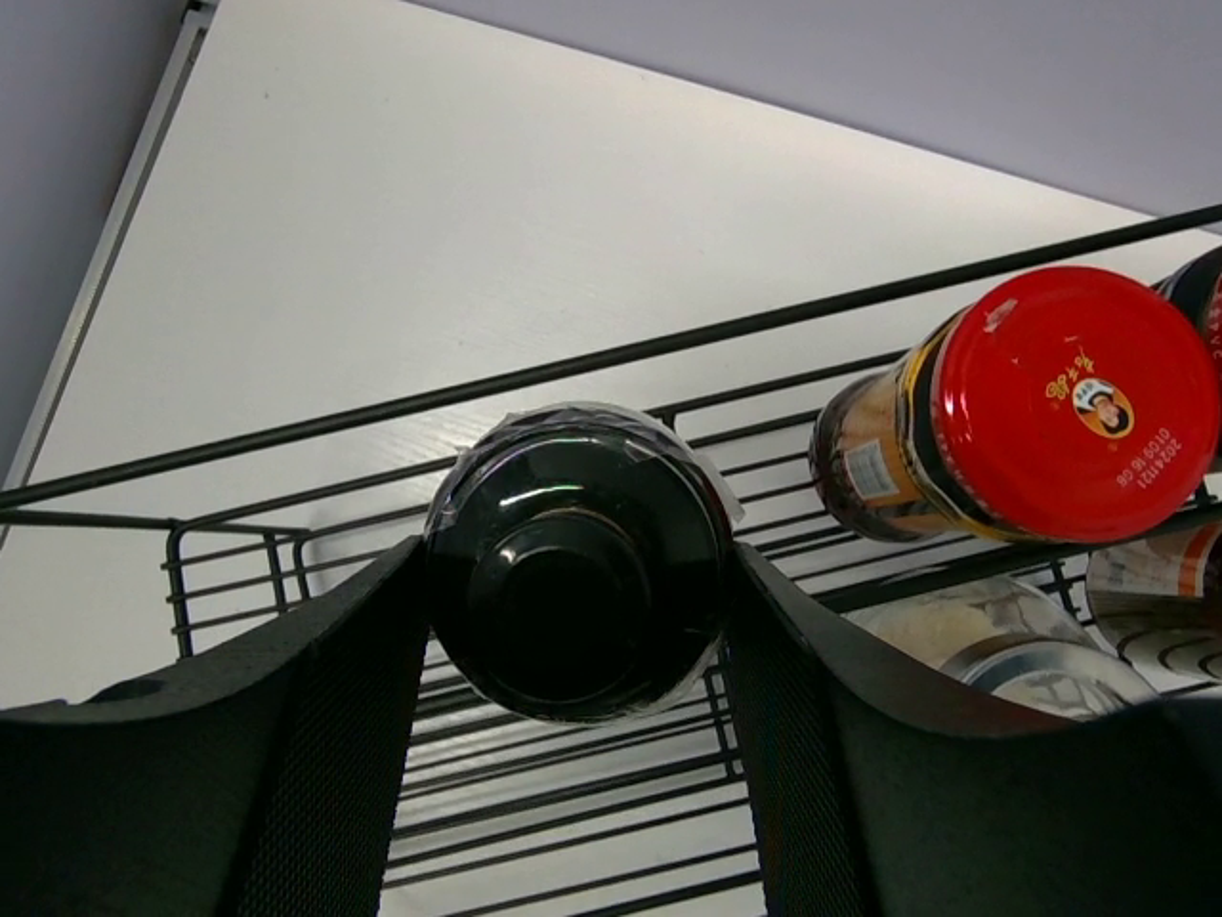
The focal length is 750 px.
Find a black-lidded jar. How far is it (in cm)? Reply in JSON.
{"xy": [573, 507], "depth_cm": 13.0}
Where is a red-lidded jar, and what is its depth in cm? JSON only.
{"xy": [1070, 392], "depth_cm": 17.0}
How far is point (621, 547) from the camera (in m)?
0.125
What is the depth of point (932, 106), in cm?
42.7
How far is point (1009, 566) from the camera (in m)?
0.196
